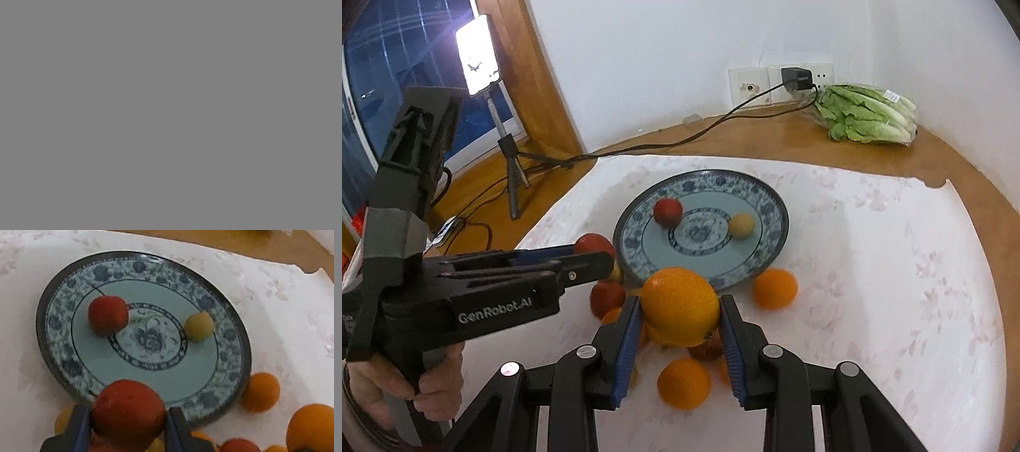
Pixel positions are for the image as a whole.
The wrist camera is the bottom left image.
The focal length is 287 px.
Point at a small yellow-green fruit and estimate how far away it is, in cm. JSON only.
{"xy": [198, 326], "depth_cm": 22.8}
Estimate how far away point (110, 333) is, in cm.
21.1
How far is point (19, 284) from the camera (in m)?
0.24
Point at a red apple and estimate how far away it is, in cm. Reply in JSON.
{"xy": [129, 415], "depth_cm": 10.9}
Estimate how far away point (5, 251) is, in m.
0.26
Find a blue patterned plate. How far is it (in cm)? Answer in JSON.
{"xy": [63, 321], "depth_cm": 21.5}
